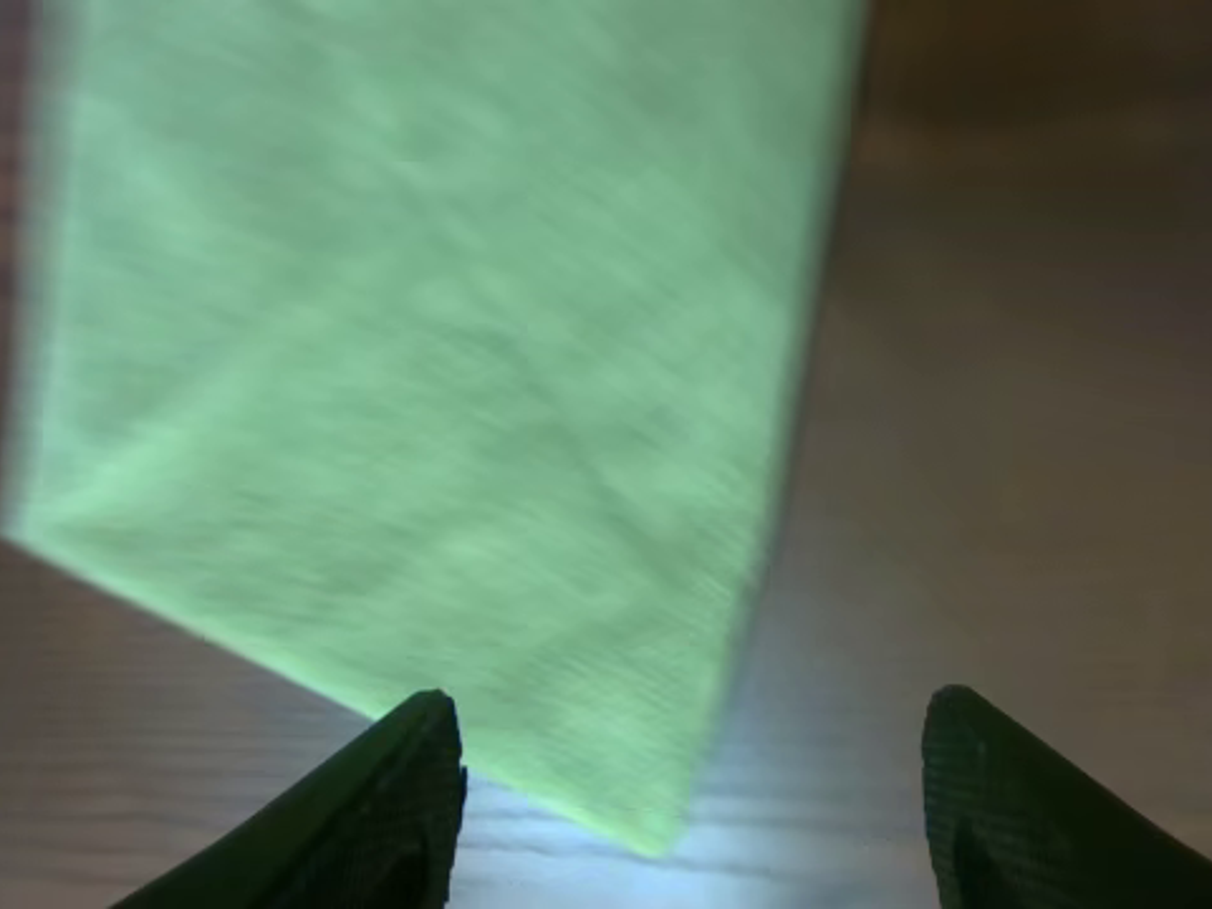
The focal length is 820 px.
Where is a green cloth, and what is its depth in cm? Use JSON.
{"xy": [422, 236], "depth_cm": 21.1}
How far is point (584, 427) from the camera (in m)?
0.21
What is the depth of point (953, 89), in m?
0.20
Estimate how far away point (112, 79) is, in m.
0.22
